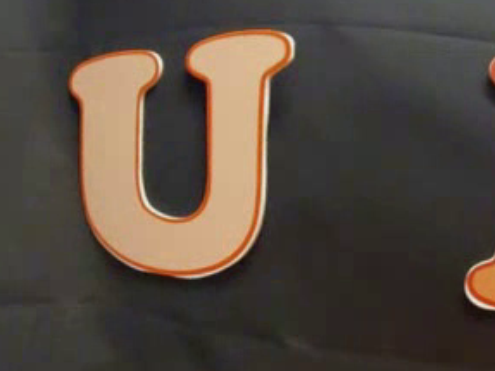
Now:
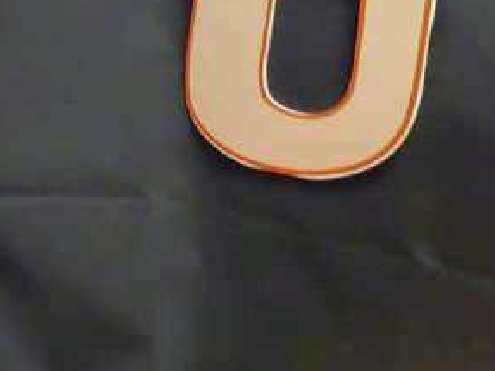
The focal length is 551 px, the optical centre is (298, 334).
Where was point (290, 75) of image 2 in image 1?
[161, 180]
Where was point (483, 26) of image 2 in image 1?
[320, 109]
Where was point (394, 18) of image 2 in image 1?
[234, 117]
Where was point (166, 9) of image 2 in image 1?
[60, 124]
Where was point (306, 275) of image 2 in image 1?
[194, 364]
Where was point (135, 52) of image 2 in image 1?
[32, 174]
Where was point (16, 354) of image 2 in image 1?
out of view
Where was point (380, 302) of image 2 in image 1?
out of view
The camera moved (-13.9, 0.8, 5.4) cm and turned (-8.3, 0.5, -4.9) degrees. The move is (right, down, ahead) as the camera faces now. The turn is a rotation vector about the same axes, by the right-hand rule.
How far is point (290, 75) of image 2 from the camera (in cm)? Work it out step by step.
In image 1: (161, 180)
Lens distortion: too large to triangulate
Depth ≈ 52.7 cm
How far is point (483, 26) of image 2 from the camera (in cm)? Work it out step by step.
In image 1: (320, 109)
Lens distortion: too large to triangulate
Depth ≈ 45.4 cm
